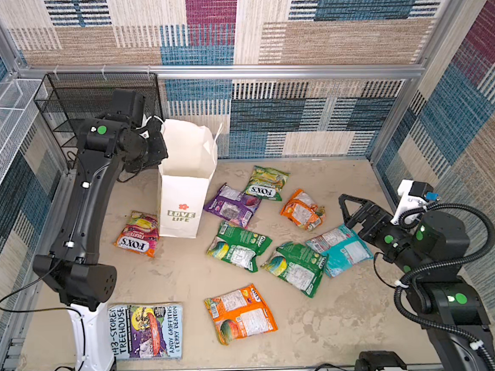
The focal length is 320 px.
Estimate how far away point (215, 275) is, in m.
0.95
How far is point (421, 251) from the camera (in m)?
0.52
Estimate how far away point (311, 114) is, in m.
1.15
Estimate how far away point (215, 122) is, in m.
1.16
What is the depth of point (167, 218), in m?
0.87
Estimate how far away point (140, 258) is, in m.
0.97
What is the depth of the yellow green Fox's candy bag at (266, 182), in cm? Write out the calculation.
Edge pixels: (250, 177), (281, 188)
Actual size ≈ 11.7 cm
Size in the image = √((281 - 250)² + (188 - 177)²) = 33 px
Distance from the camera = focal length × actual size / size in the image = 320 × 11.7 / 33 = 113.5 cm
